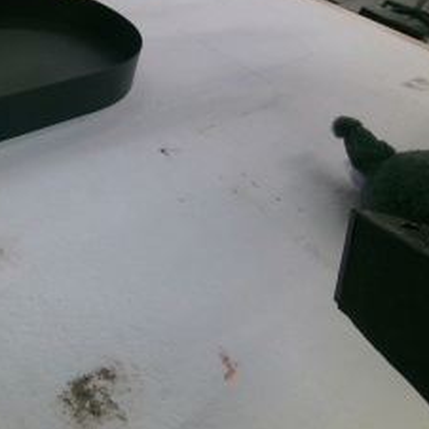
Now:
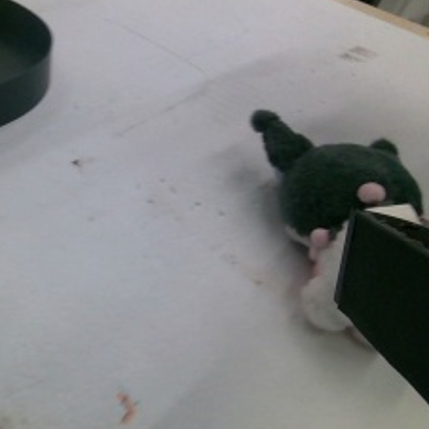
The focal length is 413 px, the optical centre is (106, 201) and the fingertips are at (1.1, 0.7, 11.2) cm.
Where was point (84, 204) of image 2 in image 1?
[173, 187]
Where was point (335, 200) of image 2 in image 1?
[426, 198]
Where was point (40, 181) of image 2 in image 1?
[132, 163]
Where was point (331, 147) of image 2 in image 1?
[418, 152]
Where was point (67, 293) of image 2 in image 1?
[165, 261]
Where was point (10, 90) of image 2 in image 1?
[98, 81]
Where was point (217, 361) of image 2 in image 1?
[308, 337]
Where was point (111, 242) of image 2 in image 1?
[201, 222]
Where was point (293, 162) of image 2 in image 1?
[378, 164]
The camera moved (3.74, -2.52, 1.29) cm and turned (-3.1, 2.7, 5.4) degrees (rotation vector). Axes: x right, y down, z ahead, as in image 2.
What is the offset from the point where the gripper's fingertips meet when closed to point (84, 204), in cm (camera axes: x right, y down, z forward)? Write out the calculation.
Match in image 1: (173, 187)
Lens distortion: small
Without the rotation = (173, 187) rotated by (3.1, -2.7, -5.4) degrees = (151, 159)
Parallax in x = 151 - 84 = 67 px
Pixels from centre = 151 - 106 = 45 px
Depth = (focal length * move right - pixels from centre * move ahead) / parallax = (413 * 3.74 - 45 * 1.29) / 67 = (1544.62 - 58.05) / 67 = 1486.57 / 67 = 22.2 cm
Right of the camera = (x - centre x) * depth / focal length = (84 - 106) * 22.2 / 413 = -1.2 cm
Down from the camera = (y - centre y) * depth / focal length = (204 - 201) * 22.2 / 413 = 0.2 cm
Offset = (right, down, depth) - fingertips = (-1.2, 0.2, 22.2) - (1.1, 0.7, 11.2) = (-2.3, -0.5, 11.0) cm
Between the fingers? no
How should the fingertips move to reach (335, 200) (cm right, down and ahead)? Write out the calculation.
Match in image 1: (426, 198)
Lens distortion: small
Without the rotation = (426, 198) rotated by (3.1, -2.7, -5.4) degrees = (394, 148)
Parallax in x = 394 - 335 = 59 px
Pixels from centre = 394 - 106 = 288 px
Depth = (focal length * move right - pixels from centre * move ahead) / parallax = (413 * 3.74 - 288 * 1.29) / 59 = (1544.62 - 371.52) / 59 = 1173.1 / 59 = 19.9 cm
Right of the camera = (x - centre x) * depth / focal length = (335 - 106) * 19.9 / 413 = 11.0 cm
Down from the camera = (y - centre y) * depth / focal length = (200 - 201) * 19.9 / 413 = 0.0 cm
Offset = (right, down, depth) - fingertips = (11.0, 0.0, 19.9) - (1.1, 0.7, 11.2) = (9.9, -0.7, 8.7) cm
Between the fingers? no
